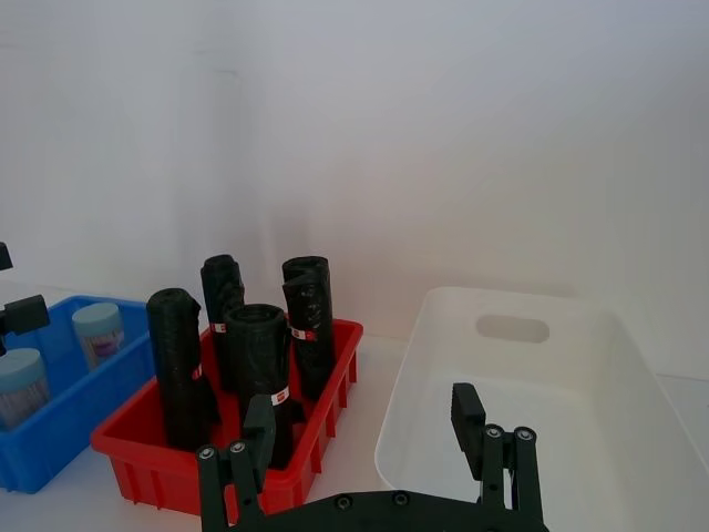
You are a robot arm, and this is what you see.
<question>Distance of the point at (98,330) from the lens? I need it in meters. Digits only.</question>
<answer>0.500</answer>
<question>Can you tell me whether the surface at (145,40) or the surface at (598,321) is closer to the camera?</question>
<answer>surface at (598,321)</answer>
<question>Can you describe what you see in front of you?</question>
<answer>I see a red basket holding upright black rolls, a blue bin with lidded containers to its left, and a white bin to its right, all on a white surface.</answer>
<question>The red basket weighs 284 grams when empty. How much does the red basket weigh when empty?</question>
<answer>284 grams</answer>
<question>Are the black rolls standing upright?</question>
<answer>Yes, they are standing upright.</answer>
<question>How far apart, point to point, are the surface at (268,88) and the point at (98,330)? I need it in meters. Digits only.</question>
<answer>0.353</answer>
